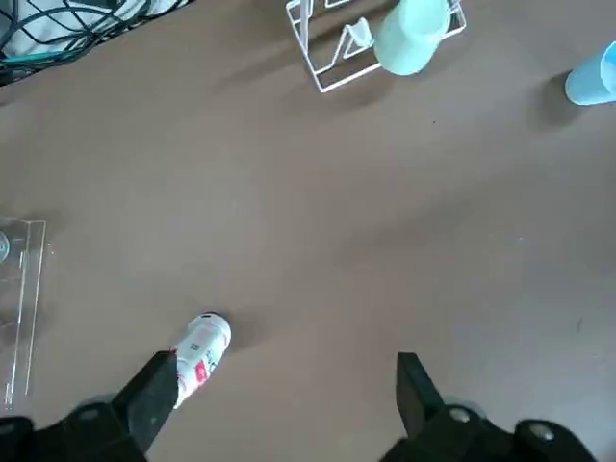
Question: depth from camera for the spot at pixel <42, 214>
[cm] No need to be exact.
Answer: roughly 57 cm

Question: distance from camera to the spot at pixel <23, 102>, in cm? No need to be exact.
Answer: roughly 55 cm

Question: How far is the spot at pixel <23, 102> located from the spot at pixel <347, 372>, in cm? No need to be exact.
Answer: roughly 64 cm

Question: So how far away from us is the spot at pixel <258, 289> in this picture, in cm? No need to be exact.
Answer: roughly 58 cm

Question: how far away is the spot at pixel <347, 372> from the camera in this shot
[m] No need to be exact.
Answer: roughly 0.60 m

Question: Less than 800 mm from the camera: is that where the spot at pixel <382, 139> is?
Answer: yes

